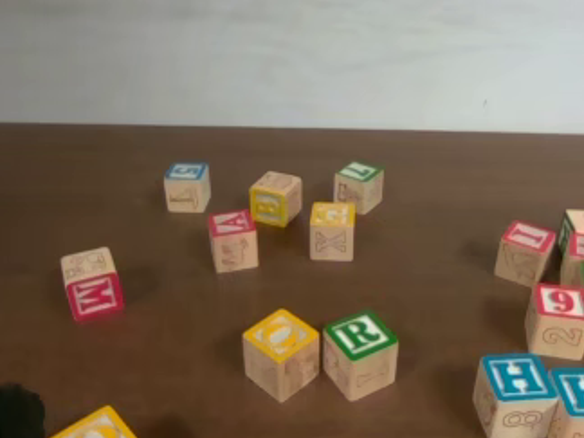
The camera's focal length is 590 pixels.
**Question:** Not the length, the width: how wide is the yellow-faced cube at (282,354), in m? Digits only.
**Answer:** 0.046

**Question:** distance camera the yellow-faced cube at (282,354)
[m] Digits only.
**Answer:** 0.304

